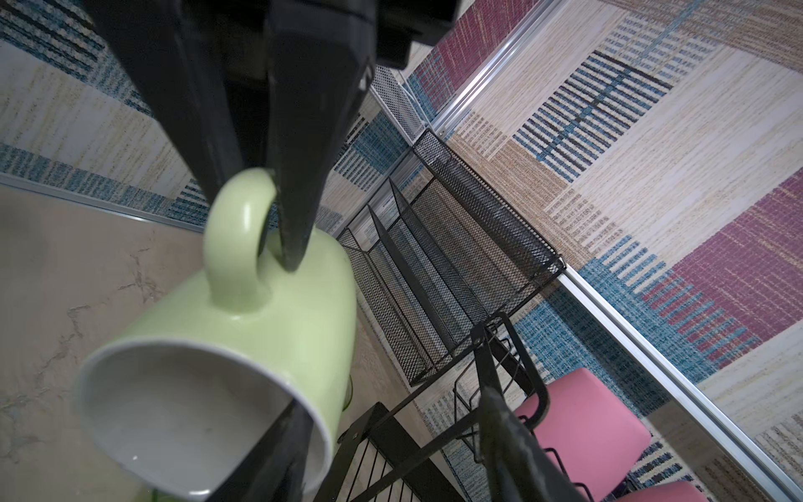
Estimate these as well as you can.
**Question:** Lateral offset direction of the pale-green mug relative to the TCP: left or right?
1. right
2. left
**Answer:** 2

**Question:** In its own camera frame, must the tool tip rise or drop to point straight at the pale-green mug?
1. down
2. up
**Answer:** 2

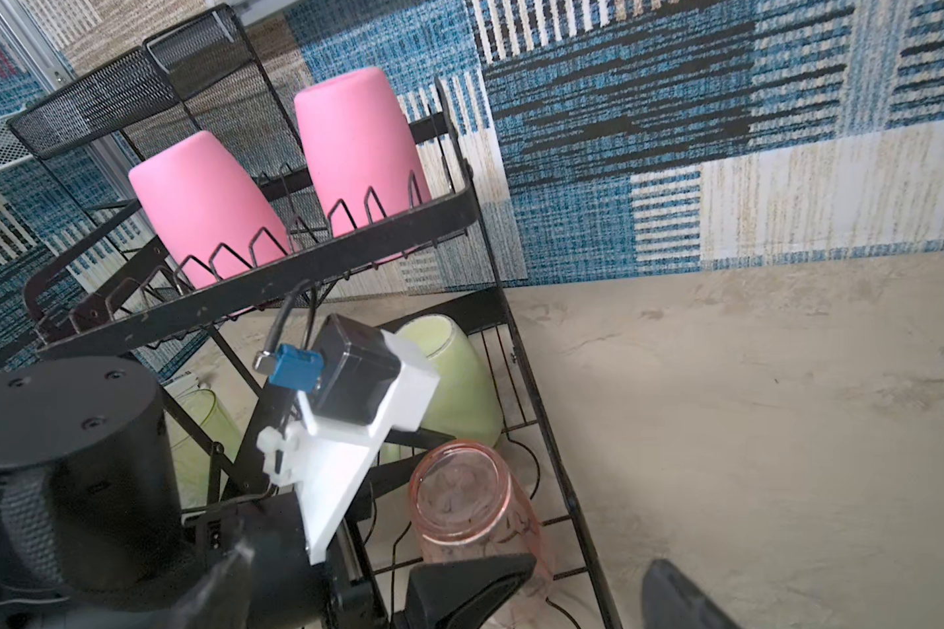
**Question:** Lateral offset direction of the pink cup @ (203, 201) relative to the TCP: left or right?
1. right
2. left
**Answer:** 2

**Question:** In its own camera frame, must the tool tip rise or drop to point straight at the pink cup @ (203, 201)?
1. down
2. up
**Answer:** 2

